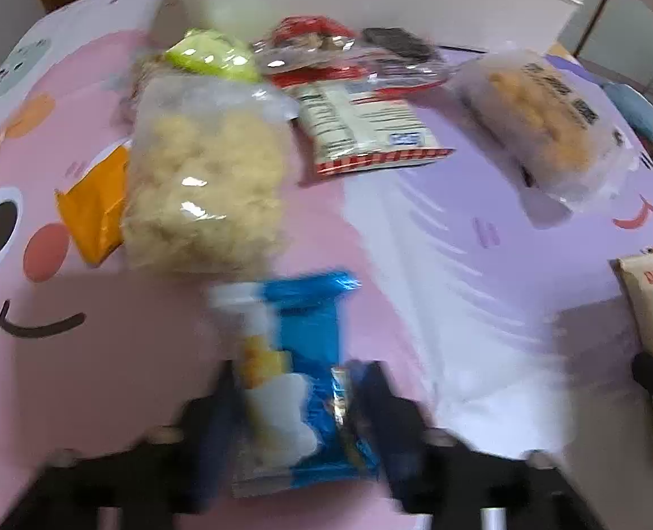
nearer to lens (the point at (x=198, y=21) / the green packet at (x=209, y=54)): The green packet at (x=209, y=54).
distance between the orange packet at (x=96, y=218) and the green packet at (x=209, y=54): 9.5 cm.
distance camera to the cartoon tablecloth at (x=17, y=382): 10.8 cm.
